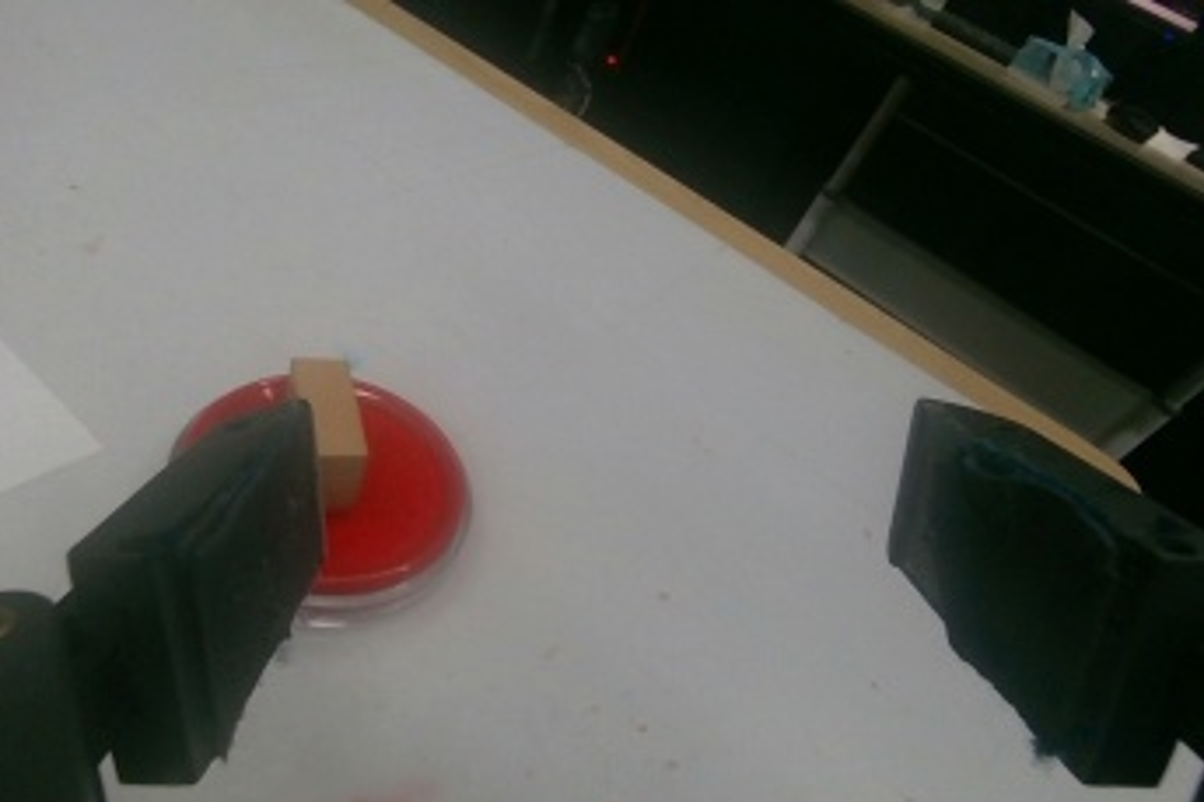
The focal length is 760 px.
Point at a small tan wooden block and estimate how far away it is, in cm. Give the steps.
Location: (320, 376)
Edges: (313, 357), (355, 502)
Size in pixels = √((355 - 313)² + (502 - 357)²) = 151 px
Actual size ≈ 4.0 cm
Distance from the camera = focal length · actual size / size in pixels = 760 · 4.0 / 151 = 20.1 cm
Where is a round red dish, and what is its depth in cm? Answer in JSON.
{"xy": [393, 537], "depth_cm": 19.7}
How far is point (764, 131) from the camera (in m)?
1.651
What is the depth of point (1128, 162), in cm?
102.1
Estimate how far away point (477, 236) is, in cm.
35.5
